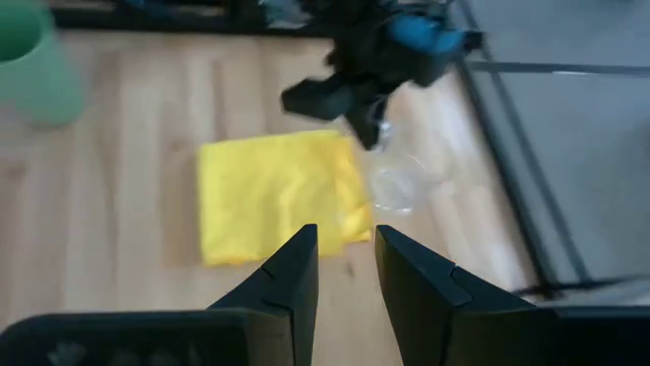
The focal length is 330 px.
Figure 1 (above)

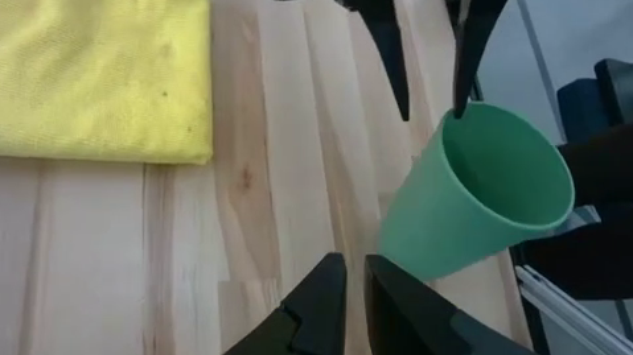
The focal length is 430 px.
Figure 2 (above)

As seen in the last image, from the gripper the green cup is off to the right.
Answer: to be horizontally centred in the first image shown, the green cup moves right.
